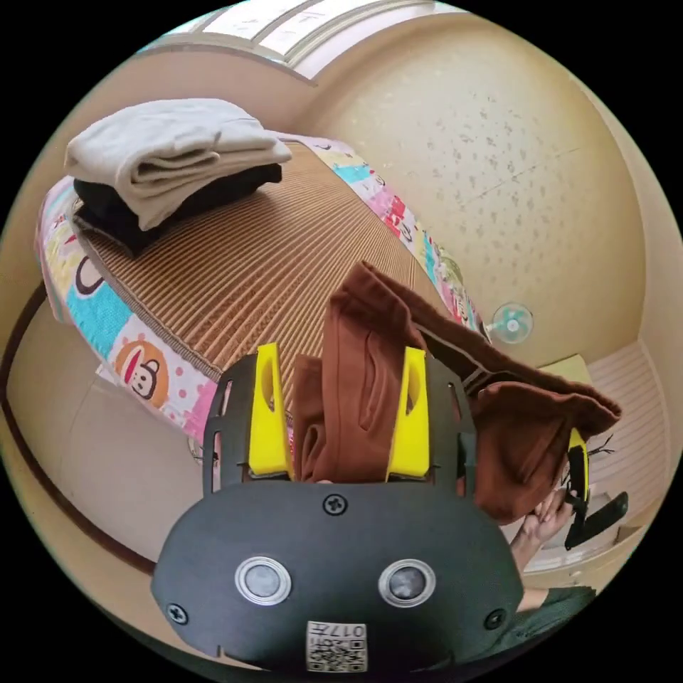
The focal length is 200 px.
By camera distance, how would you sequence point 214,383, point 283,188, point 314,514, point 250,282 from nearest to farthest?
point 314,514, point 214,383, point 250,282, point 283,188

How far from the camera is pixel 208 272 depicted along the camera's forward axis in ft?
0.739

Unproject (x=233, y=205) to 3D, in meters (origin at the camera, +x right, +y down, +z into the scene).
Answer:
(-0.201, -0.259, 0.280)

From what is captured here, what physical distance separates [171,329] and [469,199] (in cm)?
188.5

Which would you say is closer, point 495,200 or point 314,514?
point 314,514

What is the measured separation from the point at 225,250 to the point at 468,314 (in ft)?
5.504

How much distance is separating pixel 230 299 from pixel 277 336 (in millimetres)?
84

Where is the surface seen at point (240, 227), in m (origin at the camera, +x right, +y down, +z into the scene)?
(-0.174, -0.205, 0.281)

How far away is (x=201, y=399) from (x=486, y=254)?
6.768 ft

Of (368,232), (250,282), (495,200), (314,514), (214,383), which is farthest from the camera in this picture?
(495,200)

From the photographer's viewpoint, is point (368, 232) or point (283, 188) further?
point (368, 232)

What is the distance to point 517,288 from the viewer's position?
1477mm

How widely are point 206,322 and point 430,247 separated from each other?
5.032 ft

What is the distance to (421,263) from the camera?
94.6cm

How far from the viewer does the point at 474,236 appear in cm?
132.5

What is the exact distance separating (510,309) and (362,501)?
2.137m

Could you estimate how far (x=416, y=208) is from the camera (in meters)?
1.320

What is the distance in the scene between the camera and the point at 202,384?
18.9cm

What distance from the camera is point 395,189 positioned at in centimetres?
124.8

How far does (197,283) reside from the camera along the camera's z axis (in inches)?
8.32

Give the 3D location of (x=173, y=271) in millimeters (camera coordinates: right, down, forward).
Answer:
(-216, -97, 191)

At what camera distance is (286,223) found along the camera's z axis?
35.9 centimetres

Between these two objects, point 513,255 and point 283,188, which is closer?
point 283,188
